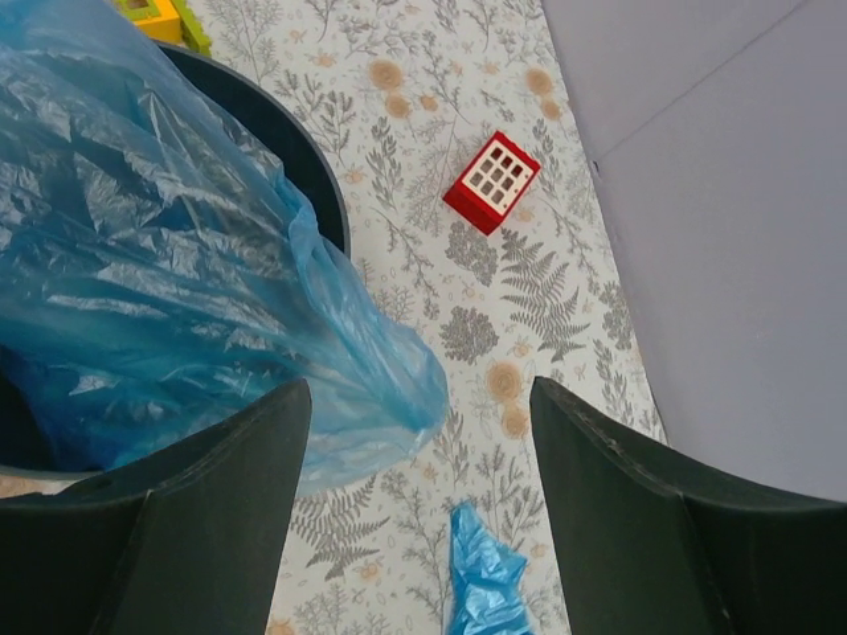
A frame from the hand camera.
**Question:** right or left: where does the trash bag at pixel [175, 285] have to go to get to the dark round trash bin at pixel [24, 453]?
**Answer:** Left.

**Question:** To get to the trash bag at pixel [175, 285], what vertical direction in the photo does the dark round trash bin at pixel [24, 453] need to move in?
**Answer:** Up.

